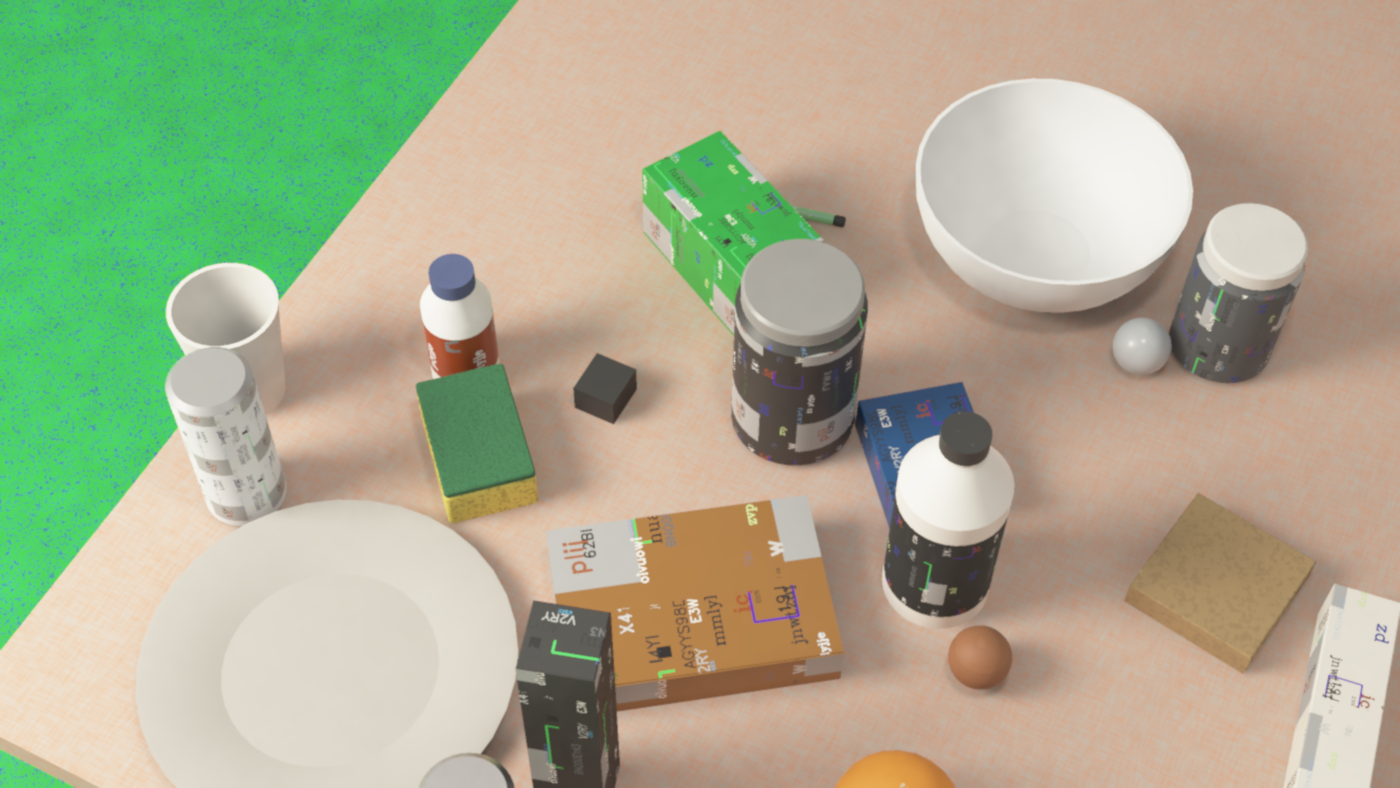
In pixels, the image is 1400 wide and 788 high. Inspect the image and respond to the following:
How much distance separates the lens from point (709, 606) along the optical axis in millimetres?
1212

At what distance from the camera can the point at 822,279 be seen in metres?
1.220

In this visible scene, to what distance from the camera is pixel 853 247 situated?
1.428 m

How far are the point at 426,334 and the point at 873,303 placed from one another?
12.68 inches

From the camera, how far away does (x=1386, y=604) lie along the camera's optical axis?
1209 millimetres

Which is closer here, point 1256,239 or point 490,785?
point 490,785

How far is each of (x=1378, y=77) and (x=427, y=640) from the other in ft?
2.856

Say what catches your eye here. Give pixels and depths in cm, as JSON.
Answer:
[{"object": "bottle", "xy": [457, 318], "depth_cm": 128.3}, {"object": "block", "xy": [605, 388], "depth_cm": 132.2}]

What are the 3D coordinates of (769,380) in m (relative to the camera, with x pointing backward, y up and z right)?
(-1.238, 0.009, 0.044)

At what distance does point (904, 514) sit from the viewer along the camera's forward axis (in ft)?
3.831

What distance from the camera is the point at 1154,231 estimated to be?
1392 mm

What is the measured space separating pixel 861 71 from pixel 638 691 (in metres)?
0.580

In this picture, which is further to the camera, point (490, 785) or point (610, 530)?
point (610, 530)

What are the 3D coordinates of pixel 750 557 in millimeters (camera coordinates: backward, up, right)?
(-1233, -104, 32)

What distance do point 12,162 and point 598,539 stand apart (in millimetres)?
1504

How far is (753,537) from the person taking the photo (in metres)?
1.242

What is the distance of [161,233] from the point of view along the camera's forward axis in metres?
2.386

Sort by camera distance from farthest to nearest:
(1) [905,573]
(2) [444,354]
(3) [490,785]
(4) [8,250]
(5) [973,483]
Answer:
1. (4) [8,250]
2. (2) [444,354]
3. (1) [905,573]
4. (5) [973,483]
5. (3) [490,785]
